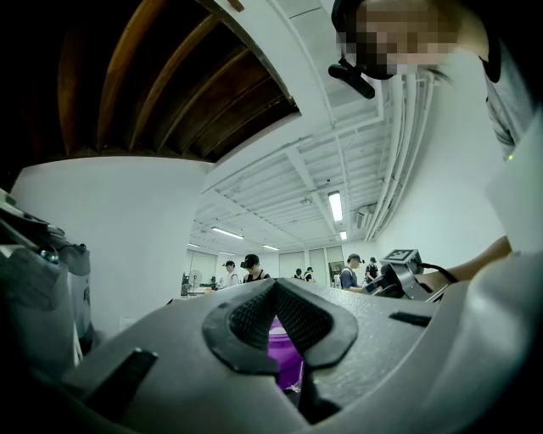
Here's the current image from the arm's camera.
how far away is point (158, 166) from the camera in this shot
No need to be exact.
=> 99 cm.
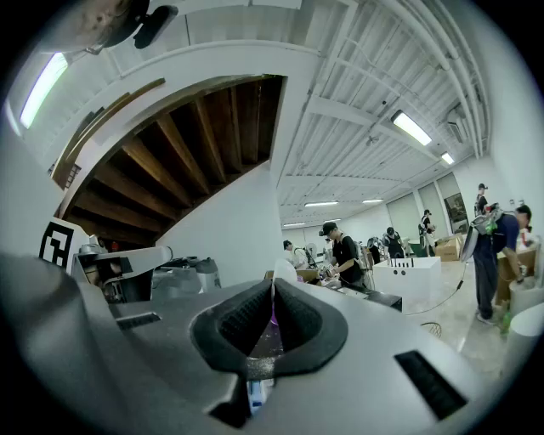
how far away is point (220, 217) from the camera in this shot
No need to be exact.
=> 169 cm.
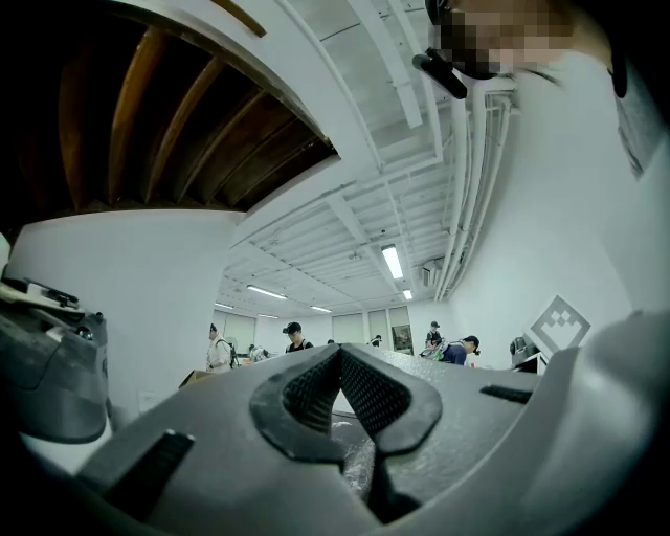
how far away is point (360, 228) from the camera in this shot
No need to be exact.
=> 209 cm.
